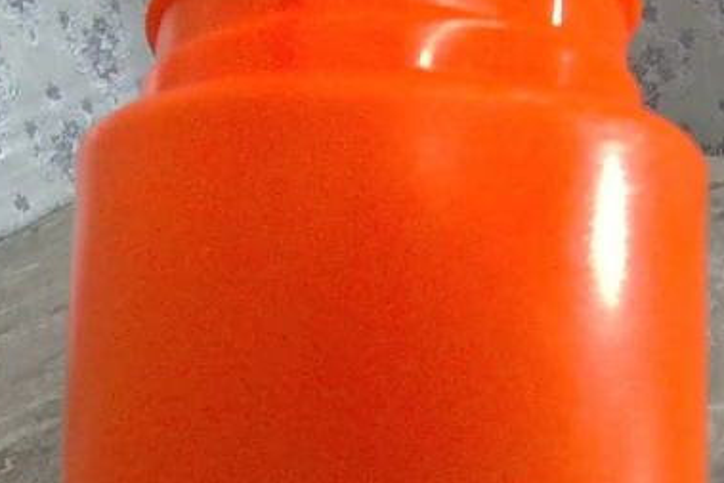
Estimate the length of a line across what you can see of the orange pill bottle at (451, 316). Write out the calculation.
Physical size ≈ 4.8 cm
Edges: (71, 316), (705, 316)
Size in pixels = 705 - 71 = 634 px
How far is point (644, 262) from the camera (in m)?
0.05
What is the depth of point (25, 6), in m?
0.53
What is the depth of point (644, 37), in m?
0.52
